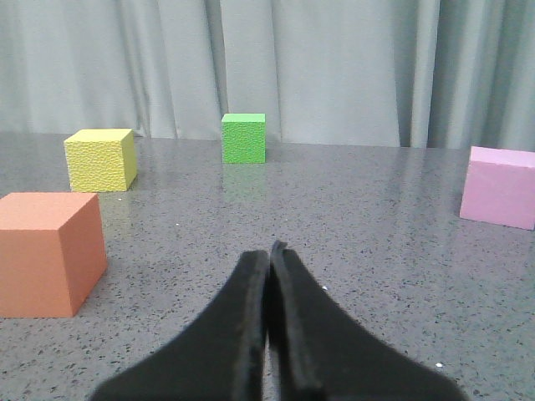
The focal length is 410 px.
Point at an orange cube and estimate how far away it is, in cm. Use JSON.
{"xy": [53, 252], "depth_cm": 24.4}
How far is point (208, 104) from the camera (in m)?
0.691
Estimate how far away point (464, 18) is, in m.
0.625
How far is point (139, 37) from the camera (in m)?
0.683
